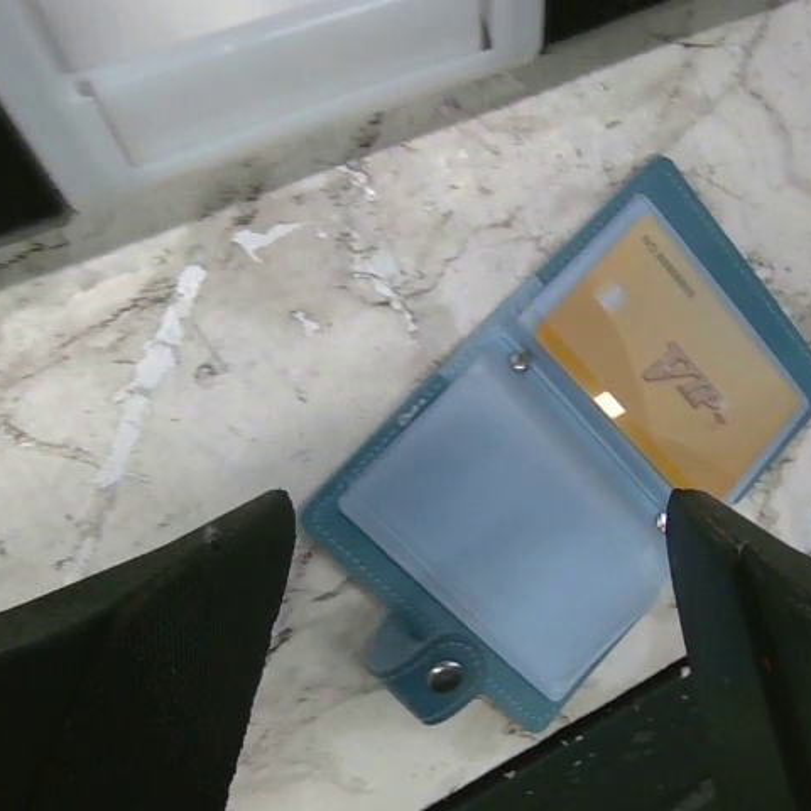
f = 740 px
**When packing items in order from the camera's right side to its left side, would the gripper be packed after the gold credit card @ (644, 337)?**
yes

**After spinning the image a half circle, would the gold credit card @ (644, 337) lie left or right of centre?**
left

